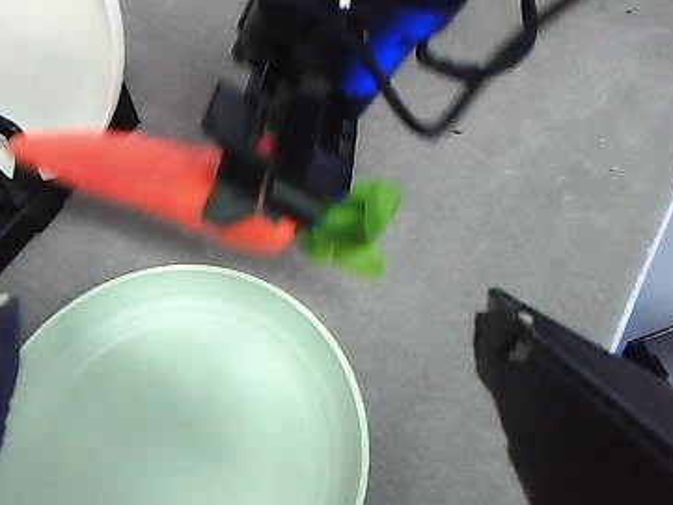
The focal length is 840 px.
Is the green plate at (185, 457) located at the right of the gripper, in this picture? no
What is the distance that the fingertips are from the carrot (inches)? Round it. 10 inches
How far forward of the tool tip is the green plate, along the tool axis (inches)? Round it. 9 inches
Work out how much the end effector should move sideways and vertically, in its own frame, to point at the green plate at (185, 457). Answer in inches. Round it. 1 inch to the left, then 9 inches down
